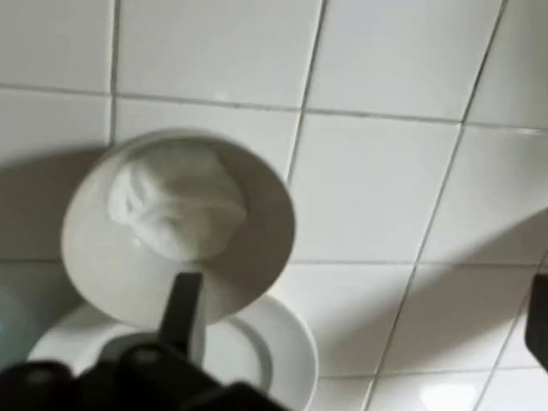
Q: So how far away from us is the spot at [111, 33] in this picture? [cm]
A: 31.6 cm
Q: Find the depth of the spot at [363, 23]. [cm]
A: 34.8 cm
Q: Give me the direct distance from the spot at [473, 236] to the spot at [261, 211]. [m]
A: 0.184 m
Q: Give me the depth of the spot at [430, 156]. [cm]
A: 40.3 cm
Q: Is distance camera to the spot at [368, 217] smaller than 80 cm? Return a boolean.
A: True
